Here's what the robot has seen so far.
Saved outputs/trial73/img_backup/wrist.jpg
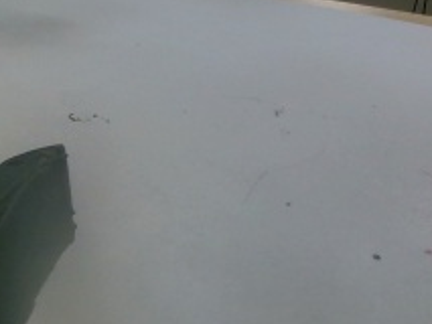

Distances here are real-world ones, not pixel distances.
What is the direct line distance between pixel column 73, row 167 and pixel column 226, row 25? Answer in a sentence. It comes to 24.0 cm.
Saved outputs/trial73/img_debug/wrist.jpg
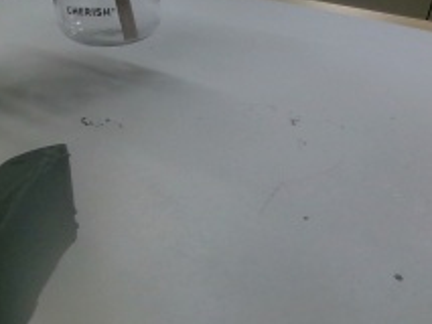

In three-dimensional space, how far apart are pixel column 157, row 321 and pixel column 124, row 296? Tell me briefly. About 1.7 cm.
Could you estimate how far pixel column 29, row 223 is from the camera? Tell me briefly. Close to 7.4 cm.
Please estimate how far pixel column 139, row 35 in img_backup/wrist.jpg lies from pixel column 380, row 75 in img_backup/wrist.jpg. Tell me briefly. Best guess: 22.1 cm.
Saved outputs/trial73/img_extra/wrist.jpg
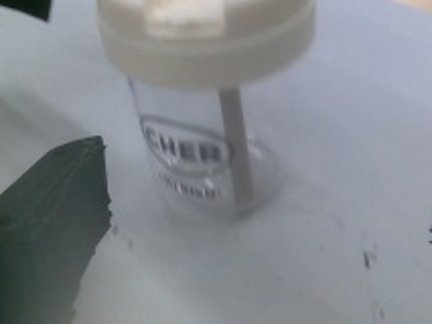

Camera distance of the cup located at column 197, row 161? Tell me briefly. 18.3 cm.
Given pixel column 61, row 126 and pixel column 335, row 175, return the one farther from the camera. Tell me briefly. Farther: pixel column 61, row 126
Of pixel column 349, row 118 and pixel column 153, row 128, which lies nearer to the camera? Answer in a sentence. Pixel column 153, row 128 is the nearer one.
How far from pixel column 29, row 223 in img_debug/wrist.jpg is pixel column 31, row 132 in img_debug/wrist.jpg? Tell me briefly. Approximately 21.6 cm.
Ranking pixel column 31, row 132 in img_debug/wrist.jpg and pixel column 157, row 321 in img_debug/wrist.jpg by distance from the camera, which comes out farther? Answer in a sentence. It's pixel column 31, row 132 in img_debug/wrist.jpg.
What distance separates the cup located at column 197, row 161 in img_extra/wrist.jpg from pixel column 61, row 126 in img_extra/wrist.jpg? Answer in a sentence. The distance is about 12.9 cm.
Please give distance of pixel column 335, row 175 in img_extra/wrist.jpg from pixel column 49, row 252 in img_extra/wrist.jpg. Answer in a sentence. I get 17.9 cm.
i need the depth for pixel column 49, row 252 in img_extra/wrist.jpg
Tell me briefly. Estimated at 7.4 cm.
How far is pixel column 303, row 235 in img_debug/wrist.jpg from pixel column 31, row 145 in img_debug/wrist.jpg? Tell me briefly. Around 16.7 cm, point to point.
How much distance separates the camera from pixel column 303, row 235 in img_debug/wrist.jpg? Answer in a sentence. That's 19.2 cm.
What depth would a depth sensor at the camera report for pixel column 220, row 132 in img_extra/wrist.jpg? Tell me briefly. Approximately 17.1 cm.
